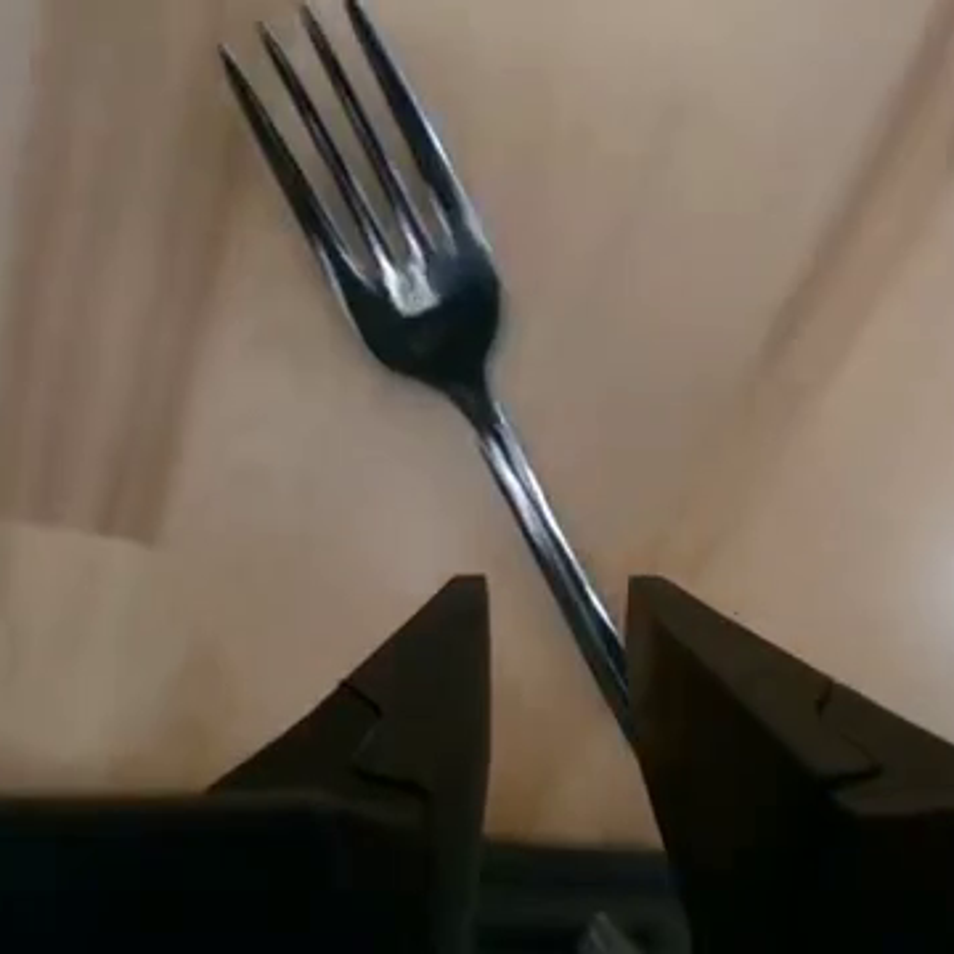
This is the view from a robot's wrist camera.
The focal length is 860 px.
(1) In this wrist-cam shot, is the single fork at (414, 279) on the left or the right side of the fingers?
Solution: left
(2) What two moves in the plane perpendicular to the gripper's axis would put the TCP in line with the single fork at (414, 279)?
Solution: 1.9 cm left and 4.0 cm up
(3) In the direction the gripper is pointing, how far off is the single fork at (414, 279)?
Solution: 2.7 cm
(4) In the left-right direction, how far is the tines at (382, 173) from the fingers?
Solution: 2.3 cm left
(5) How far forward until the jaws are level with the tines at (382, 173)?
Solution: 2.3 cm
